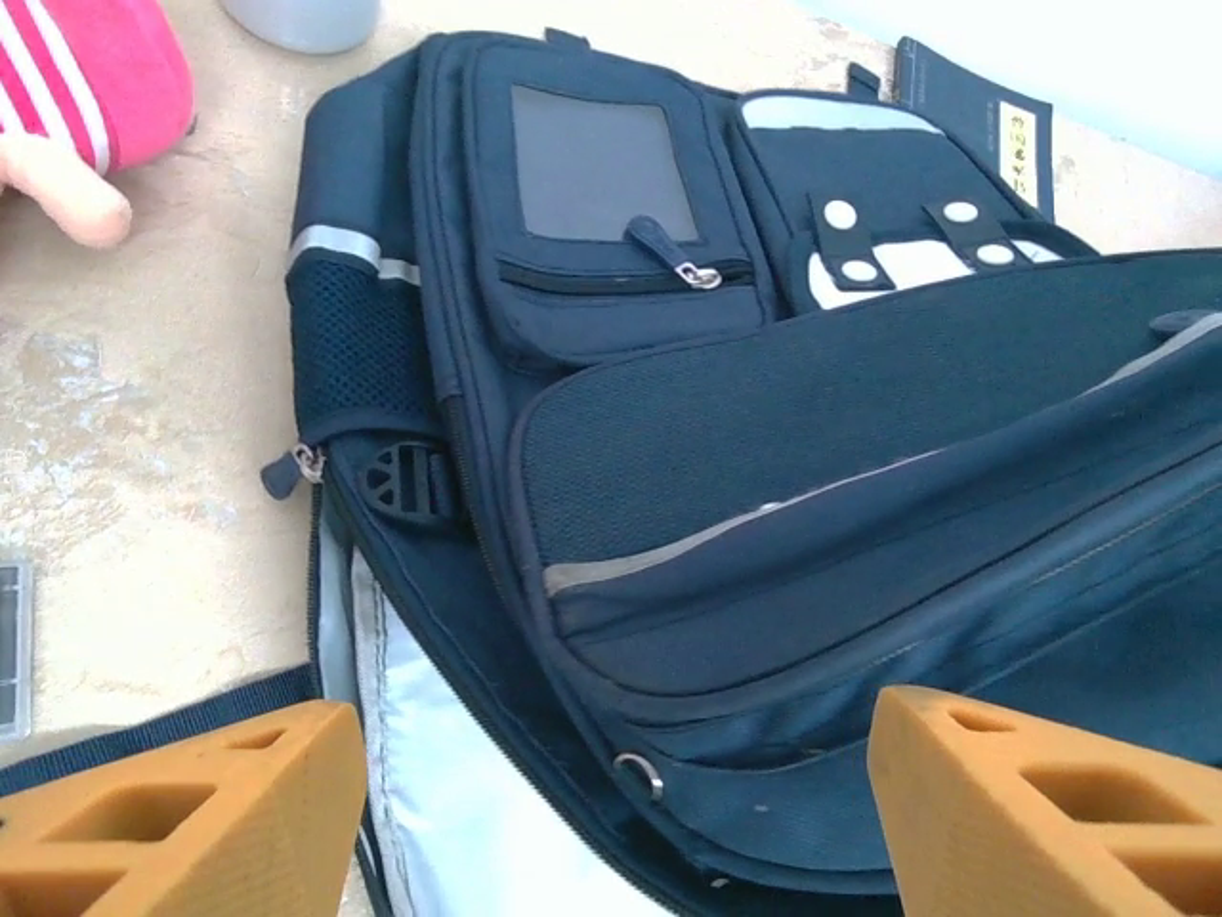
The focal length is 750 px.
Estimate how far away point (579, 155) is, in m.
0.309
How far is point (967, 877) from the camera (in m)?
0.071
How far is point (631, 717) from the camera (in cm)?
17.8
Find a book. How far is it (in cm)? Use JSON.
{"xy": [969, 117], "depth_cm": 52.8}
